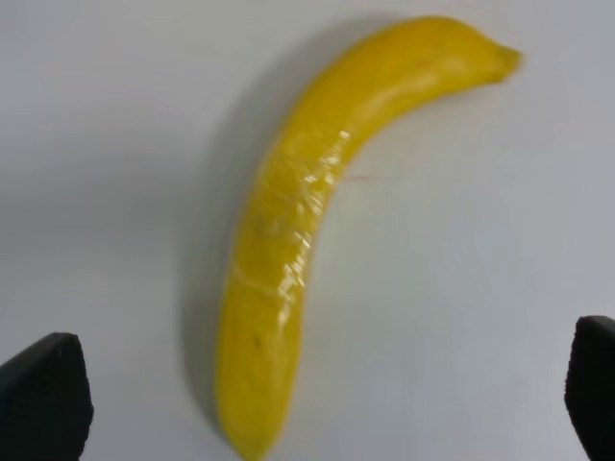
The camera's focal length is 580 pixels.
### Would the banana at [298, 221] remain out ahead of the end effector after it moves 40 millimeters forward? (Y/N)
Y

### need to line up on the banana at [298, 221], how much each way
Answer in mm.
left by 7 millimeters, up by 0 millimeters

